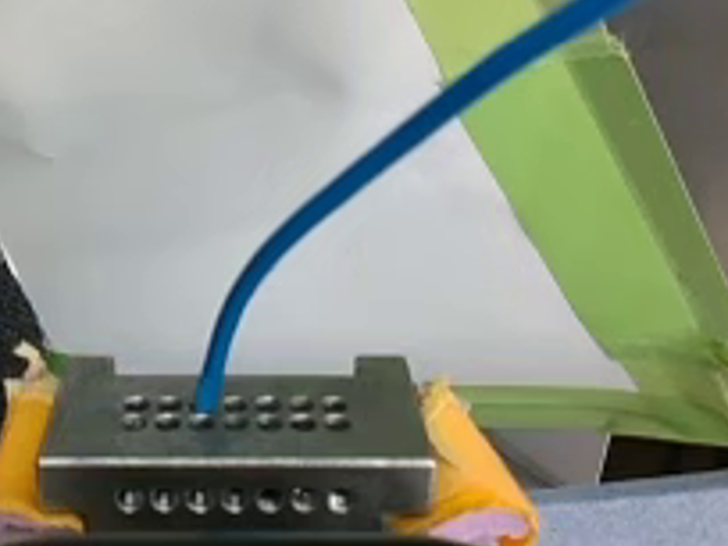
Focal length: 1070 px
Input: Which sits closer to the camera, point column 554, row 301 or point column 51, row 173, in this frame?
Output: point column 554, row 301
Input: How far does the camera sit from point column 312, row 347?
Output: 15.1 inches
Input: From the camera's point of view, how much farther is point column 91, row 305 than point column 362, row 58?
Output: 6.7 inches
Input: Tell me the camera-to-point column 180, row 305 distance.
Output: 15.9 inches
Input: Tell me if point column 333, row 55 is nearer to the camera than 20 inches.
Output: yep
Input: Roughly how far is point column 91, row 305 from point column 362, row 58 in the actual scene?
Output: 8.5 inches
